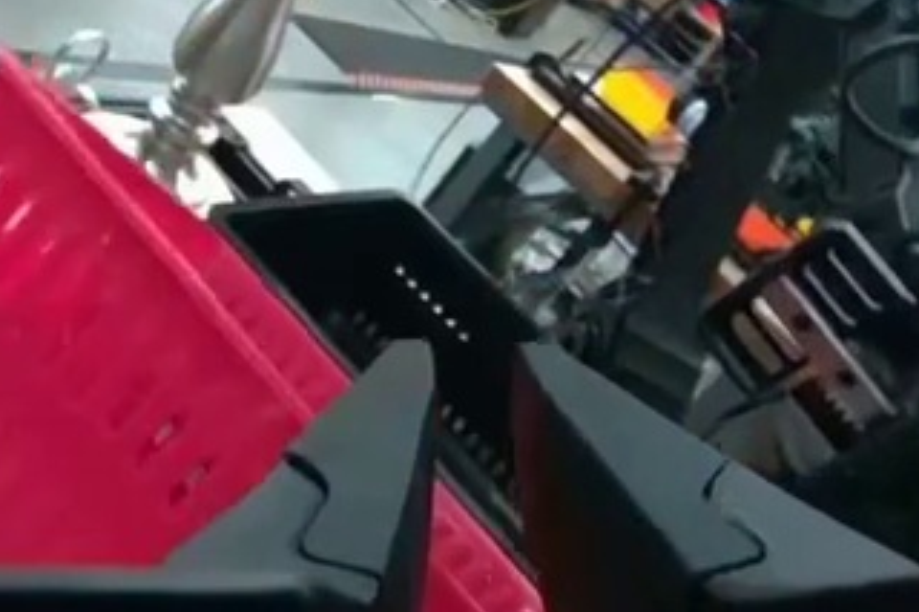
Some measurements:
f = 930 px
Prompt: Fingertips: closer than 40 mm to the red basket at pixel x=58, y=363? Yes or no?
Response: no

